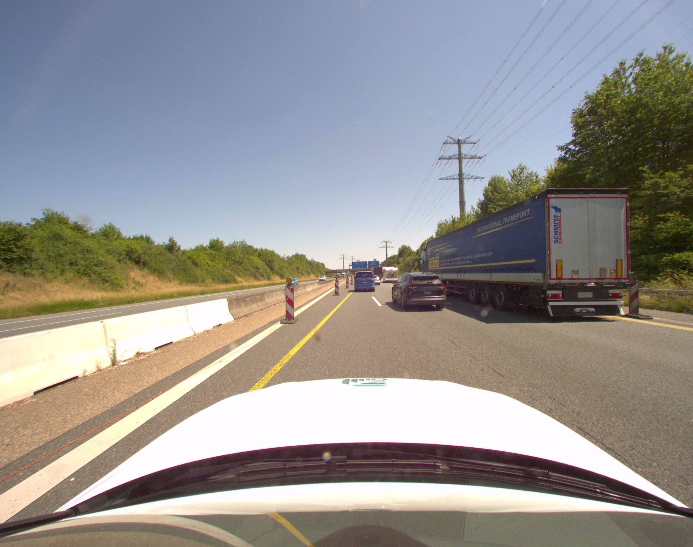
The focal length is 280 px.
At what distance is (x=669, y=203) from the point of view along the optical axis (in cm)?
1338

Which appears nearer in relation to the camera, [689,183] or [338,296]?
[689,183]

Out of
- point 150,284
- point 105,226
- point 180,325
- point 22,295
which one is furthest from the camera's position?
point 105,226

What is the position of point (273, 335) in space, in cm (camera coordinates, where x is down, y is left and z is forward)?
(158, 187, 741)

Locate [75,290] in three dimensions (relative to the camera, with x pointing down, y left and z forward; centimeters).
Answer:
(155, 2503, 2746)

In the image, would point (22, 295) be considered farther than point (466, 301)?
Yes

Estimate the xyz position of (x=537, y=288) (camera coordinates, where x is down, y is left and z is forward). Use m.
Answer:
(0.52, -6.70, 9.47)

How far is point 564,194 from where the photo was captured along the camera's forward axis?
7.72 meters

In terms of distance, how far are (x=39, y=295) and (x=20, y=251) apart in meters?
4.76

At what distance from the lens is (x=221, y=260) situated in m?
62.8

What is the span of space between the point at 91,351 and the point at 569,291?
11271mm

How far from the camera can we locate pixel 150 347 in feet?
20.3

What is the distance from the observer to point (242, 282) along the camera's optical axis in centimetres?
6404

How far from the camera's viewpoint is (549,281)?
8126mm

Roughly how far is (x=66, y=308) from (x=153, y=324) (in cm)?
2212

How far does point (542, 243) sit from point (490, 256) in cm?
326

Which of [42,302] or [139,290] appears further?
[139,290]

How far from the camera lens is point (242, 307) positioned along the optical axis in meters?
11.5

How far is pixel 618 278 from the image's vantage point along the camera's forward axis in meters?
7.63

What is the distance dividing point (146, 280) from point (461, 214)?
5844 cm

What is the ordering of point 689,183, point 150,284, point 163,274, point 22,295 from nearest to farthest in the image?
1. point 689,183
2. point 22,295
3. point 150,284
4. point 163,274

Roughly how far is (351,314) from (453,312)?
3.97 metres

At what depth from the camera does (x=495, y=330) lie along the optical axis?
7121 millimetres
